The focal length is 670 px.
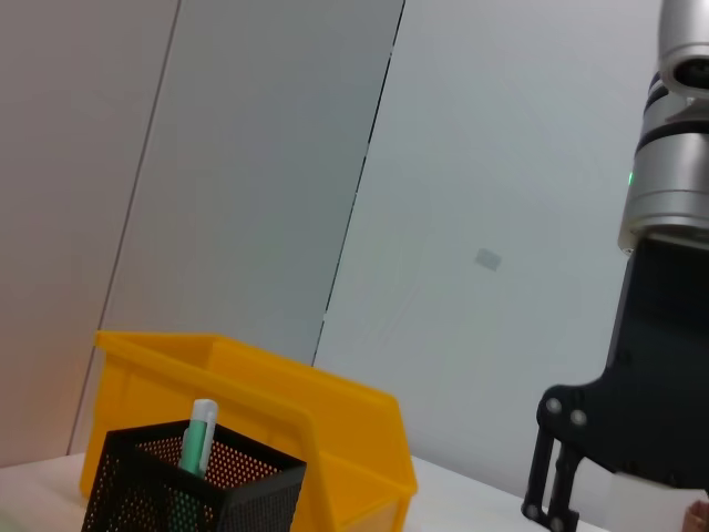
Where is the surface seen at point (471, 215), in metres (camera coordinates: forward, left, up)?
(0.895, -0.165, 0.071)

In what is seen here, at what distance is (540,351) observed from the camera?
0.849 metres

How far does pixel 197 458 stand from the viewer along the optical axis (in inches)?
13.66

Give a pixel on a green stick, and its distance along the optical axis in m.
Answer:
[201,436], 0.349 m

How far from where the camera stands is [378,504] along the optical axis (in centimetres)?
46.1

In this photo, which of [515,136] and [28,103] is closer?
[28,103]

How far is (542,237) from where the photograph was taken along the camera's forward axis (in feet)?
2.824

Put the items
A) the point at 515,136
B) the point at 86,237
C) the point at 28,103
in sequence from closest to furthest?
the point at 28,103, the point at 86,237, the point at 515,136

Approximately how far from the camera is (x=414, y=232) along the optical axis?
0.920m

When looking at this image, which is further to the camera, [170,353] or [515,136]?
[515,136]

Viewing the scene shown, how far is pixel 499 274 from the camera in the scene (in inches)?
34.48

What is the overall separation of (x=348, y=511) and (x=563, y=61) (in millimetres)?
637

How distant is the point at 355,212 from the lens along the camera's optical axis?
3.123ft

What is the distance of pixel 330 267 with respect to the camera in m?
0.928

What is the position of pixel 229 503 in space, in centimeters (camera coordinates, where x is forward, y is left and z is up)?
(28.7, 5.0, -9.9)

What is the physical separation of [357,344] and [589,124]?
41.5cm

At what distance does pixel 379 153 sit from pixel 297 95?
21.8 centimetres

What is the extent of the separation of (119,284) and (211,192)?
0.441 feet
